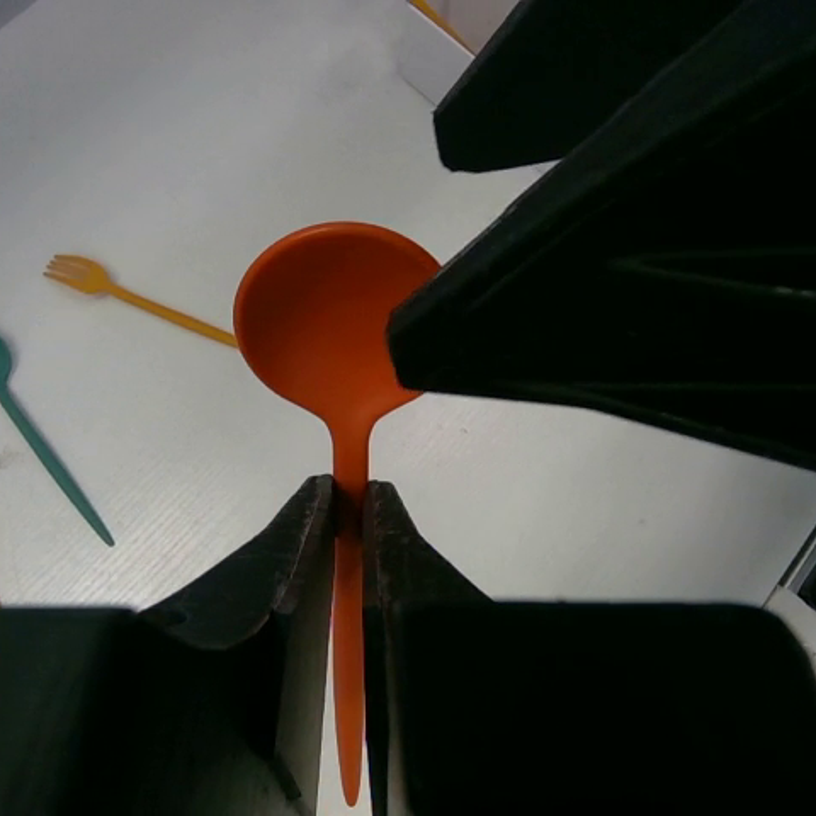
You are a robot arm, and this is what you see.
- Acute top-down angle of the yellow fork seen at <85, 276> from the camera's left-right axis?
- About 25 deg.
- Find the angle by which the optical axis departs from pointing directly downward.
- About 16 deg.
